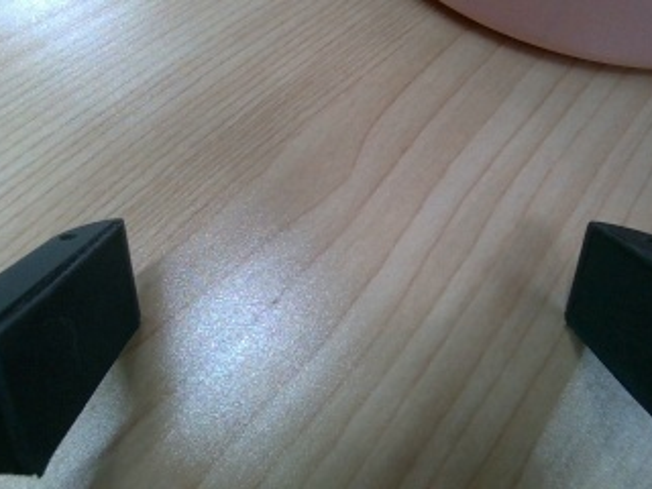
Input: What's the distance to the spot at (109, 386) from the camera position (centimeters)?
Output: approx. 9.3 cm
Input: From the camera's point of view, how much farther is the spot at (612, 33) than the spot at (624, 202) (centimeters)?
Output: approx. 2.2 cm
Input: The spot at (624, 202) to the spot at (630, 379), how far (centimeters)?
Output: approx. 5.8 cm
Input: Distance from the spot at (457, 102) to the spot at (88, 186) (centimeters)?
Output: approx. 10.1 cm
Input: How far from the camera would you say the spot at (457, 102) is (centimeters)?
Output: approx. 12.5 cm
